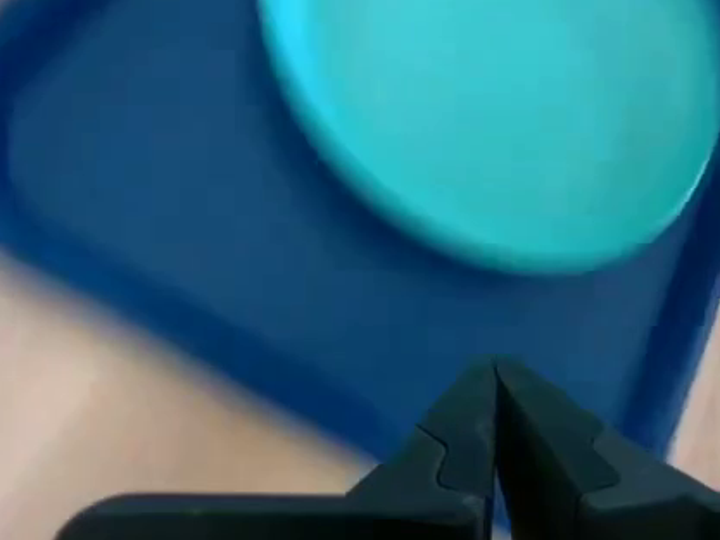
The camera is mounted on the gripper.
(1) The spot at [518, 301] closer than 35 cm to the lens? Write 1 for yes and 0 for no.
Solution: 1
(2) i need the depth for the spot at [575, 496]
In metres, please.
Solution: The spot at [575, 496] is at a depth of 0.055 m.
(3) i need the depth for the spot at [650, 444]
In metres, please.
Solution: The spot at [650, 444] has a depth from the camera of 0.261 m.
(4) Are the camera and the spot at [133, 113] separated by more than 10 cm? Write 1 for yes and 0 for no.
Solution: 1
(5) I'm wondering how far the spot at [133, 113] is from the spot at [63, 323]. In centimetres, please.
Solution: The estimated distance from the spot at [133, 113] to the spot at [63, 323] is 9.0 cm.
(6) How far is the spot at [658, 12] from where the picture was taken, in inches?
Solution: The spot at [658, 12] sits 12.2 in from the camera.
